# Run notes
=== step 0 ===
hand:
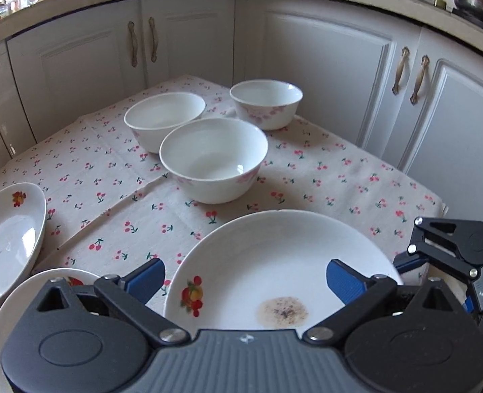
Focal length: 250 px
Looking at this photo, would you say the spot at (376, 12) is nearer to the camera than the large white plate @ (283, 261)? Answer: no
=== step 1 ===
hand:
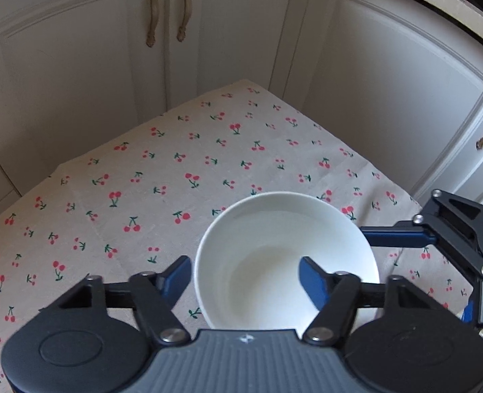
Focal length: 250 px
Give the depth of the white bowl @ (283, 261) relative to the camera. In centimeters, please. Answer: 16.3 cm
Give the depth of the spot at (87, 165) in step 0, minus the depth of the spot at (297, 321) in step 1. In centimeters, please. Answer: 16.8 cm
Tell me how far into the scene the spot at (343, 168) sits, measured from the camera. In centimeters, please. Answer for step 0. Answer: 30.9 cm
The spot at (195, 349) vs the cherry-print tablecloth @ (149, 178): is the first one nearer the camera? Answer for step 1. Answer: yes
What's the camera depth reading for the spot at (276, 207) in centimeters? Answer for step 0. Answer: 26.2 cm
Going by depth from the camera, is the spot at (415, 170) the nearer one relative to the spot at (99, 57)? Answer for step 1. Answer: no
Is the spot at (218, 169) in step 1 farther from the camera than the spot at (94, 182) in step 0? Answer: no
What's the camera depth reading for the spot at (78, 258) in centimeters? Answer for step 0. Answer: 20.9 cm
